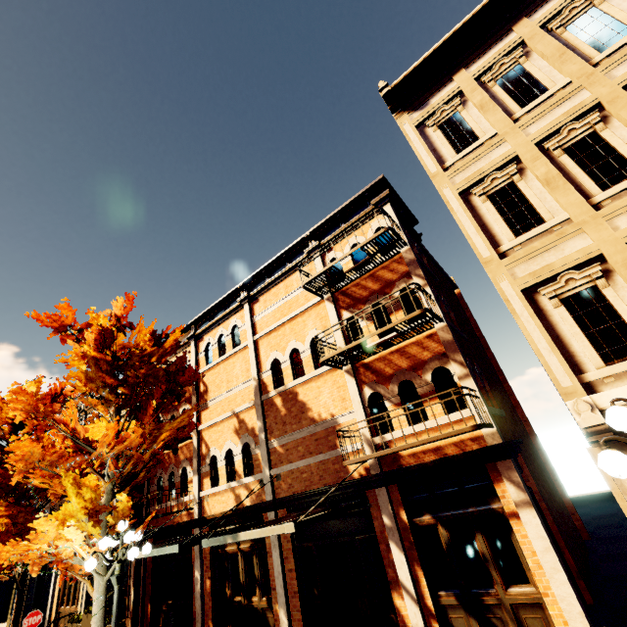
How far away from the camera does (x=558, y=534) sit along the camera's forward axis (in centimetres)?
773

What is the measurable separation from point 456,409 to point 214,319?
1104 centimetres

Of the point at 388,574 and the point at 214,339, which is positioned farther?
the point at 214,339

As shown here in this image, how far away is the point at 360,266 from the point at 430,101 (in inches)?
207

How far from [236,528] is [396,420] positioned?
19.1 ft

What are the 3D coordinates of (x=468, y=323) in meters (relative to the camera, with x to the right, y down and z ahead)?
(6.98, 0.46, 14.09)

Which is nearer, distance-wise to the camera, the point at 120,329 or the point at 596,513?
the point at 120,329

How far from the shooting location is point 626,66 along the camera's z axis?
6.38 m

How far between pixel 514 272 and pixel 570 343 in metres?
1.70

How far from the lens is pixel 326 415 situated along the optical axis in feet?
32.0

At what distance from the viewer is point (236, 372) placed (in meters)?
13.0

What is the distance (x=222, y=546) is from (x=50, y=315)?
9.53 metres

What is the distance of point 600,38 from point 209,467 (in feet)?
55.9

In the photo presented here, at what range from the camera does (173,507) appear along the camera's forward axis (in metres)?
13.1

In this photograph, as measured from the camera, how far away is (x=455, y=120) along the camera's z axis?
8719mm

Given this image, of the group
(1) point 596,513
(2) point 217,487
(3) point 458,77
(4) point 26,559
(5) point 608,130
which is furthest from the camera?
(1) point 596,513

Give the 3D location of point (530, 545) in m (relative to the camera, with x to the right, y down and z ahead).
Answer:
(4.21, 4.50, 6.08)

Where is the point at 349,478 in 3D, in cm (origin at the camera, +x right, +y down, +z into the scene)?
(100, 460, 873)

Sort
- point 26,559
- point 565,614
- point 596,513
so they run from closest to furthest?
point 565,614 → point 26,559 → point 596,513

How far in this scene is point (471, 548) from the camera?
6859 millimetres

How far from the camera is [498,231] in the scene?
7188 mm

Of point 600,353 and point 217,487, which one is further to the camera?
point 217,487

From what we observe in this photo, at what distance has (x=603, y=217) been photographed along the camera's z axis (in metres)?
5.90
